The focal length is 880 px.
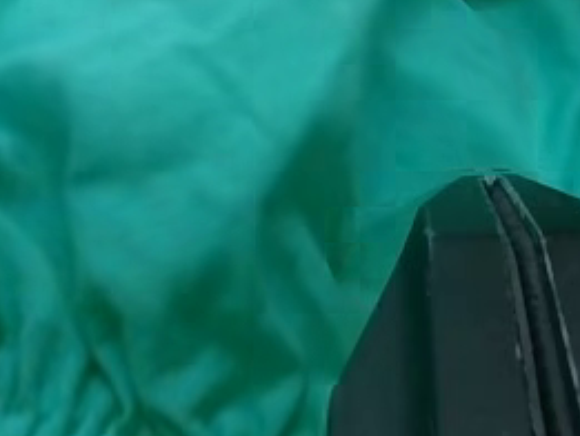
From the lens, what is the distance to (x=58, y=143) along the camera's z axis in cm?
9.1

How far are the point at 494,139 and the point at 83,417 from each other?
58 mm

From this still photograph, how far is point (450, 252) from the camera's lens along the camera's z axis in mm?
71

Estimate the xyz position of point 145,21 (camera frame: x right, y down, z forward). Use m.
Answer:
(-0.016, -0.022, 0.100)

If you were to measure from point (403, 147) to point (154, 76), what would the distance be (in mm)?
31

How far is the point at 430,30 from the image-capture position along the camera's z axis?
0.119 metres

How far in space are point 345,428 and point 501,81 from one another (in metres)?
0.068

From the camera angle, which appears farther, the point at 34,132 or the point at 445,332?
the point at 34,132

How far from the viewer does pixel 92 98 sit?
9.1cm

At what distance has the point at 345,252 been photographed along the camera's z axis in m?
0.096

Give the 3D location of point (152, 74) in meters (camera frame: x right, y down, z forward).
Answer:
(-0.014, -0.015, 0.094)

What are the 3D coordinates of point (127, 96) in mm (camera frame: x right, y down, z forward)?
(-17, -13, 92)

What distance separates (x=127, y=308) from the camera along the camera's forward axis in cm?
8.6

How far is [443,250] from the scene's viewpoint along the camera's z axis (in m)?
0.071

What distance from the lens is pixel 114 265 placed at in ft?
0.283

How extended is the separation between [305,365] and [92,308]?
0.070 feet

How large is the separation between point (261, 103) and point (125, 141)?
1.5 cm

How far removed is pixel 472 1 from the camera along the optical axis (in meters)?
0.130

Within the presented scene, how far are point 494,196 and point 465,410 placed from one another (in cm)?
2.6
